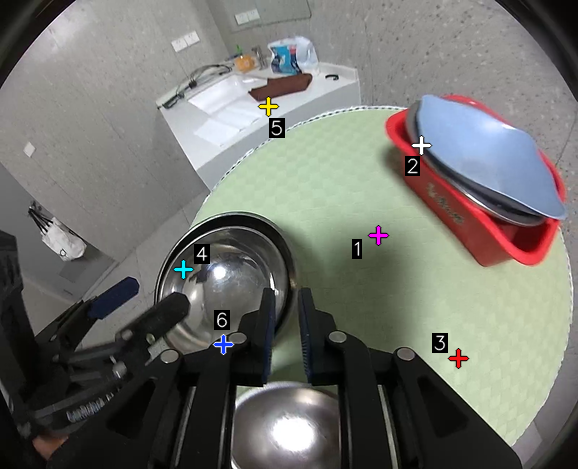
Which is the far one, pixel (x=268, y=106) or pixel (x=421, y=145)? pixel (x=268, y=106)
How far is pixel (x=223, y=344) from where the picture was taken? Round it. 3 inches
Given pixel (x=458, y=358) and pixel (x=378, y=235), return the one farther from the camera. pixel (x=378, y=235)
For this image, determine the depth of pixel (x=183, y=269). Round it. 8 inches
